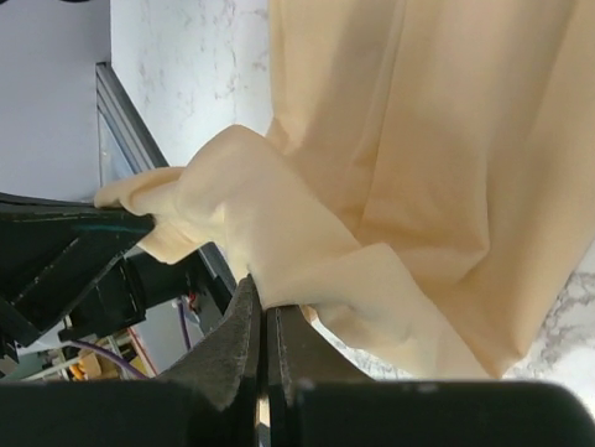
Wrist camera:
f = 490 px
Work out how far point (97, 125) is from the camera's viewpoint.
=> 73.7 cm.
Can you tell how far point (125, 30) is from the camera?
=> 51.9 cm.
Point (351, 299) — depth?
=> 14.2 cm.
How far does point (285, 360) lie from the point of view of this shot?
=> 8.6 cm.
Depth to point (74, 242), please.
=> 23.5 cm.
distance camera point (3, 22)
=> 53.9 cm.
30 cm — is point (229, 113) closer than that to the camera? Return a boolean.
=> False
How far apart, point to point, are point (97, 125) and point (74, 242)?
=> 56.4 cm.
